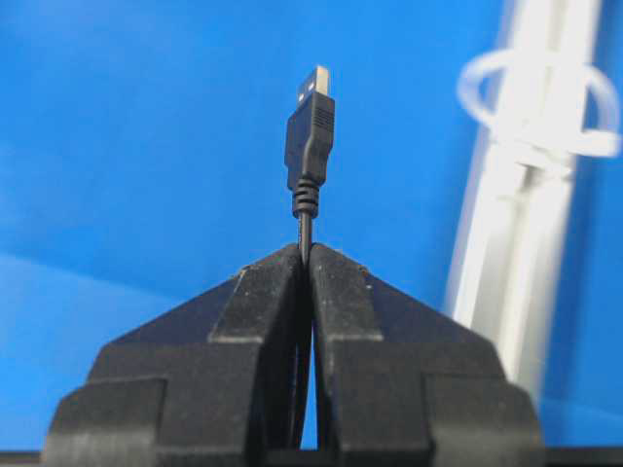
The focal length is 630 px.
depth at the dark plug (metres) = 0.16
